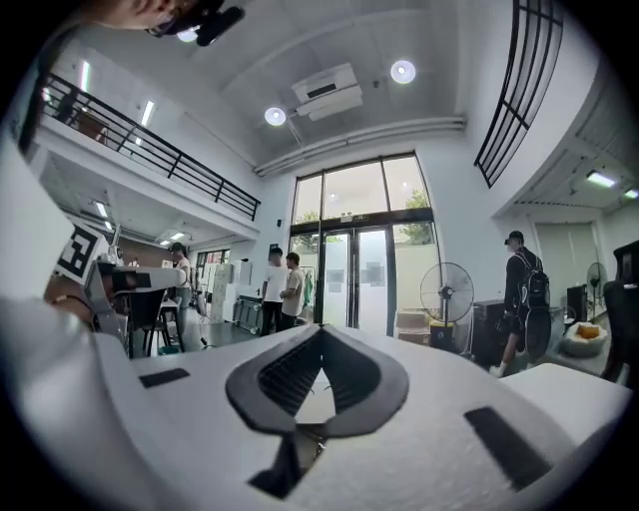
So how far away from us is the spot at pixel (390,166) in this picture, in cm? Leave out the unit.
349.1
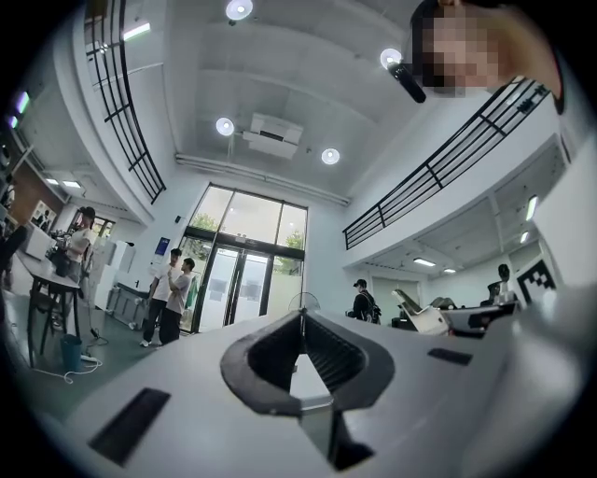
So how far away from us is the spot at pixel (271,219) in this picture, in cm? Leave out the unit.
454.3
